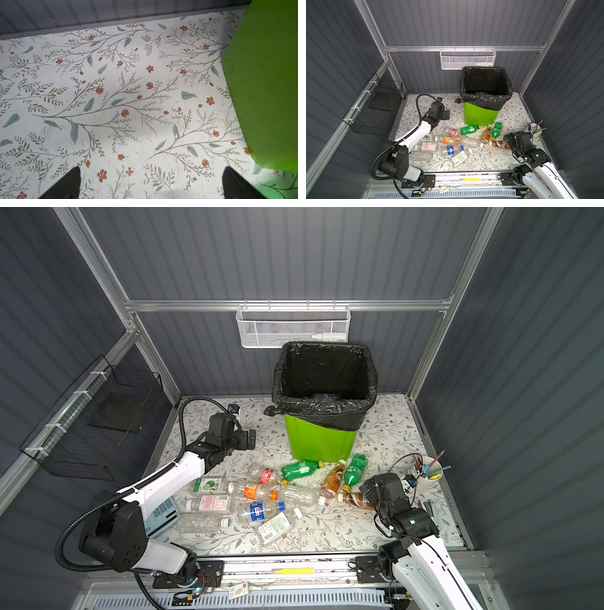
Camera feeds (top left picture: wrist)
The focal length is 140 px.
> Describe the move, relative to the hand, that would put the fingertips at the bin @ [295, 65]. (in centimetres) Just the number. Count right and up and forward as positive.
[15.9, 4.4, 8.8]
